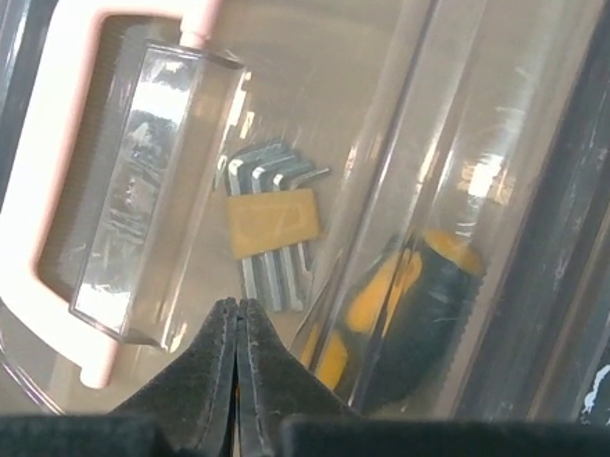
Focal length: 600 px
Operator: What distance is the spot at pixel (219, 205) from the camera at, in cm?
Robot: ~17.3 centimeters.
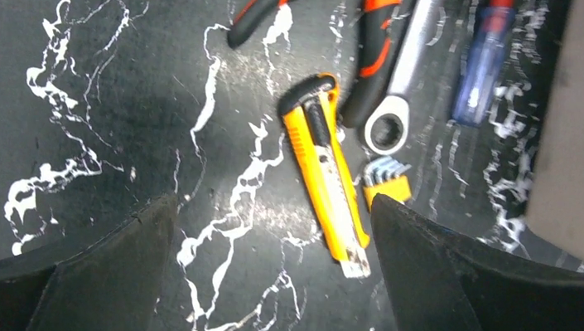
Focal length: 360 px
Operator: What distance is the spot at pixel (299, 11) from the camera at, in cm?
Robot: ~22.8 centimeters.
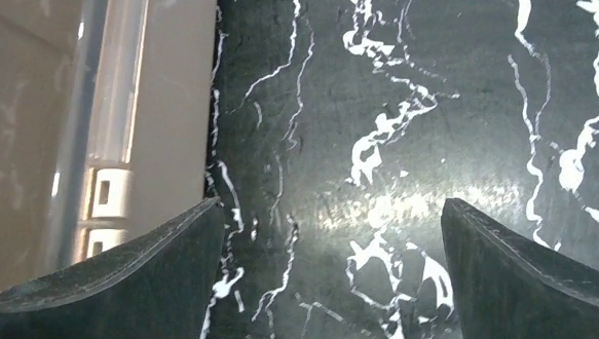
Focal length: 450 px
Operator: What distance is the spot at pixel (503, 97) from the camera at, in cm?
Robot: ~23.2 centimeters.
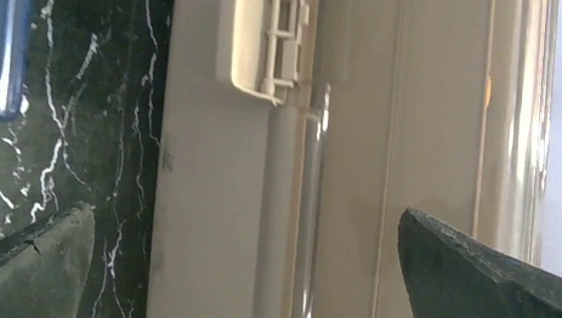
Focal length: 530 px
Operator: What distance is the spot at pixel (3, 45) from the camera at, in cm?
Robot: ~22.1 centimeters.
